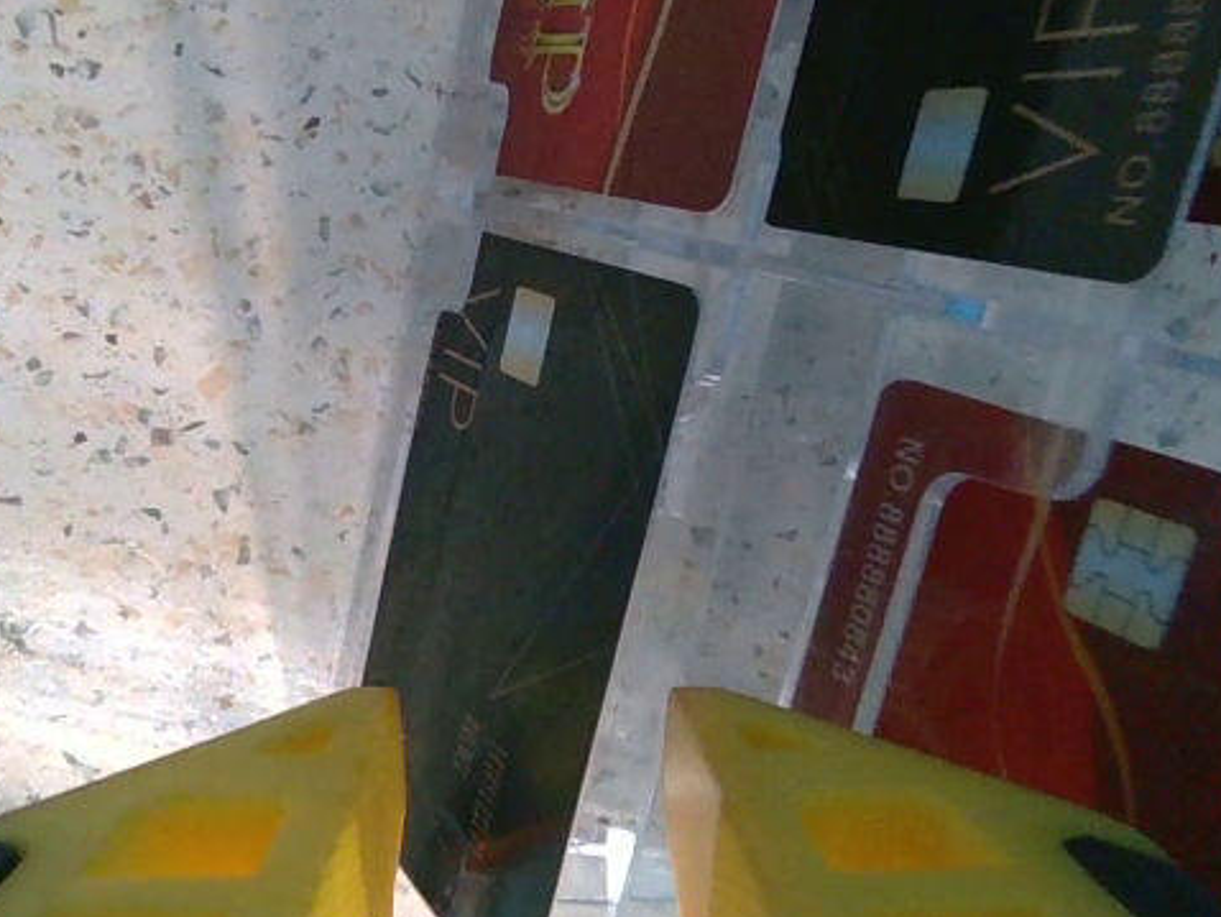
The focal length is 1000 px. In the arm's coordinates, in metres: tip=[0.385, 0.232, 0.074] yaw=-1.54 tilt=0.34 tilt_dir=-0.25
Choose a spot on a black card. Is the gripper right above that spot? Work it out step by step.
Black card: at (553, 384)
Where the gripper would land: (514, 643)
Offset right in the picture ~ 0.006 m
Offset up in the picture ~ 0.029 m
Picture right, in the arm's axes = (cos(yaw), sin(yaw)) = (cos(-1.54), sin(-1.54)) = (0.031, -1.000)
Picture up, in the arm's axes = (-sin(yaw), cos(yaw)) = (1.000, 0.031)
Move = offset right * picture right + offset up * picture up = 0.006 * (0.031, -1.000) + 0.029 * (1.000, 0.031) = (0.029, -0.005) m
Target = tip + move = (0.385, 0.232) + (0.029, -0.005) = (0.414, 0.227) m
Length of the move = sqrt(0.029**2 + (-0.005)**2) = 0.029 m
Lined up (within 0.02 m)? 0.029 >= 0.02, so no
